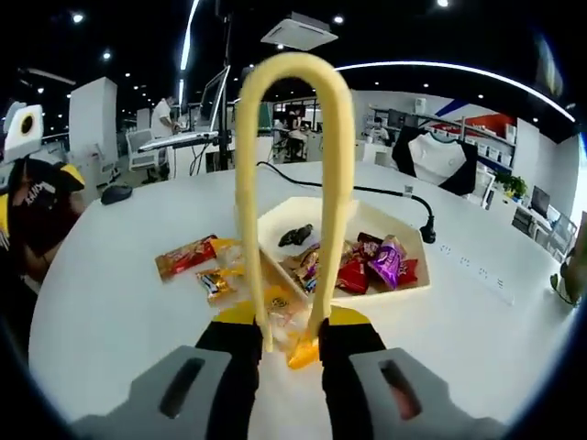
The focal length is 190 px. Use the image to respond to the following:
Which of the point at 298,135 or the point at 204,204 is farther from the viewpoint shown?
the point at 298,135

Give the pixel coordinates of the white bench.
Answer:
(110, 302)

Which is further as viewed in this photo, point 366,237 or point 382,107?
point 382,107

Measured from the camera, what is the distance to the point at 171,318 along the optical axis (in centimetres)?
12.2

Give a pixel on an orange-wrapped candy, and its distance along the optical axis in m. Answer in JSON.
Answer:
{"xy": [303, 353], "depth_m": 0.099}

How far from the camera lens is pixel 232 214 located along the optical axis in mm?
301

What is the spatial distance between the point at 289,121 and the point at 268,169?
443.7 cm

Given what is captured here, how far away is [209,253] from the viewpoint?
193mm

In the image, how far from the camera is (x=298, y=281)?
0.159 m

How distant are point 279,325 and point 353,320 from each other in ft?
0.184

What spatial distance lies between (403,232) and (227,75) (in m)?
0.639

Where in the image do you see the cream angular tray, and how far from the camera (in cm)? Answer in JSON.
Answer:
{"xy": [367, 220], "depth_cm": 27.9}

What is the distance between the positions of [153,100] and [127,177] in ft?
7.843

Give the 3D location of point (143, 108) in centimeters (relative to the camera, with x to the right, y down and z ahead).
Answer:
(-400.4, -298.6, 341.8)

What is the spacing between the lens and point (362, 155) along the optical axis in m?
2.939

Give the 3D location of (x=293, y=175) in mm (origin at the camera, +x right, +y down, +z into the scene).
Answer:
(8, -122, 539)

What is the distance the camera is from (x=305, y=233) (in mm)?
224

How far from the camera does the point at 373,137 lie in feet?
11.976

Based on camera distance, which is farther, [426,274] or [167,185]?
[167,185]

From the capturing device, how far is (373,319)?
0.139 m
